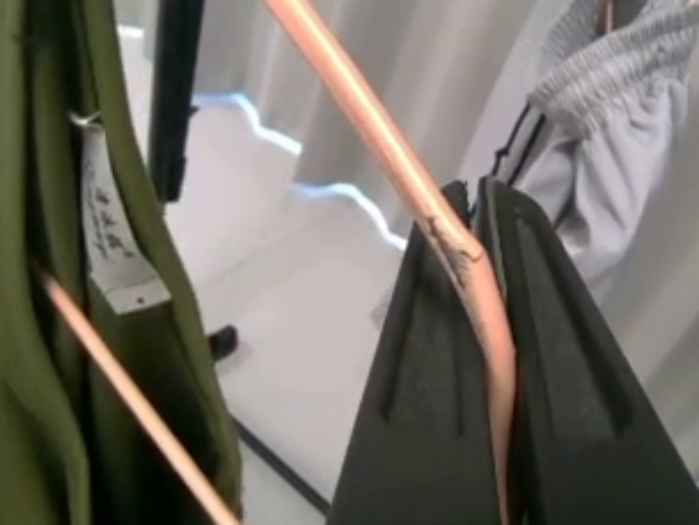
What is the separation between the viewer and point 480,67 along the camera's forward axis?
1.306 metres

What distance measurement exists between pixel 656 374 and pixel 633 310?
121mm

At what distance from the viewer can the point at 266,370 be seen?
54.08 inches

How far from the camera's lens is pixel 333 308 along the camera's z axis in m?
1.513

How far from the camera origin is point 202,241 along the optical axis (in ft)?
5.090

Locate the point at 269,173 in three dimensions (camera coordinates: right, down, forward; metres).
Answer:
(-0.183, -0.210, 1.745)

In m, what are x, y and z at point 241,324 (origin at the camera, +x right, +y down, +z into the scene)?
(-0.200, 0.116, 1.431)

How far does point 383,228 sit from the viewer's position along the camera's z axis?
1.696 m

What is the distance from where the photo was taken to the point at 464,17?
1.278 metres

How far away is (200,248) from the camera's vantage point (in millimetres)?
1535

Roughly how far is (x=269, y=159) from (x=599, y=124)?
4.676ft

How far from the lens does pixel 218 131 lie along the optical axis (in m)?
1.805

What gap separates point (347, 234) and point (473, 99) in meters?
0.463

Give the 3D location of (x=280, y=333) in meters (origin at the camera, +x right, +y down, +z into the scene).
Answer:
(-0.127, 0.134, 1.436)

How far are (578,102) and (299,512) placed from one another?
37.31 inches

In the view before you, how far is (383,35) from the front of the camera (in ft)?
4.675
